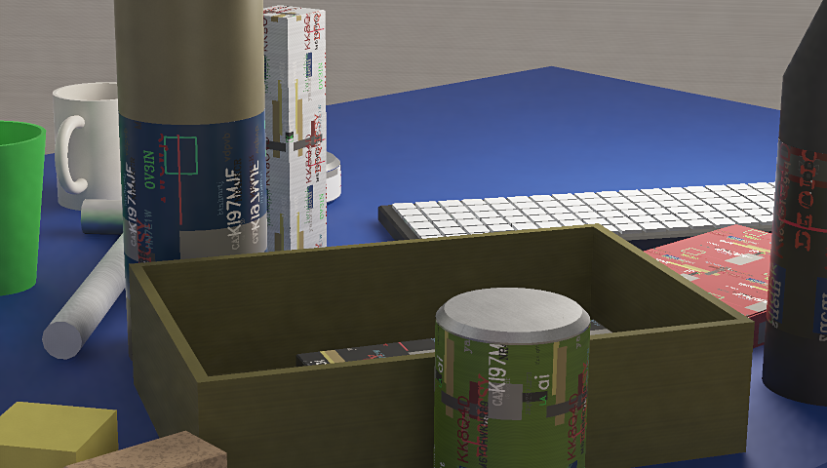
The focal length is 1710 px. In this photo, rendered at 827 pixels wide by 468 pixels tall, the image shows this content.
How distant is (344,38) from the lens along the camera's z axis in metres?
4.02

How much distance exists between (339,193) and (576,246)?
0.38 metres

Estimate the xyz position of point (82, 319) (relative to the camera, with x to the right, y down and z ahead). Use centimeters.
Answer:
(-20.7, 5.3, 106.5)

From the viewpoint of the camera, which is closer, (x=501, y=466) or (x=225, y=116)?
(x=501, y=466)

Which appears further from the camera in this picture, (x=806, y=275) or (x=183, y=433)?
(x=806, y=275)

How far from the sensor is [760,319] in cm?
108.4

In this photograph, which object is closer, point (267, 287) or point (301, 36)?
point (267, 287)

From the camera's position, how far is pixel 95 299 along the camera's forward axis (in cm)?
109.9

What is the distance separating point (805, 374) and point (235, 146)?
35.8cm

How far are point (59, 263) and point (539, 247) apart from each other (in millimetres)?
381

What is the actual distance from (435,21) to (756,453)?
3.12 meters

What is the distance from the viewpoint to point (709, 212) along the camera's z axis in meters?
1.33

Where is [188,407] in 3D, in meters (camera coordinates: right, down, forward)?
(-0.111, 0.086, 0.844)

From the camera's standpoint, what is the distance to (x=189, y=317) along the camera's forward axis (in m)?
1.01

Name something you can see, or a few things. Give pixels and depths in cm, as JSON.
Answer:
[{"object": "mug", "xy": [87, 143], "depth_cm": 137.0}]

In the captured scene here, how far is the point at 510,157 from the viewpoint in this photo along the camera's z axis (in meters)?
1.57

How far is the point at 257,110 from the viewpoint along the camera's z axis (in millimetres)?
1017

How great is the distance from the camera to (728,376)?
911mm
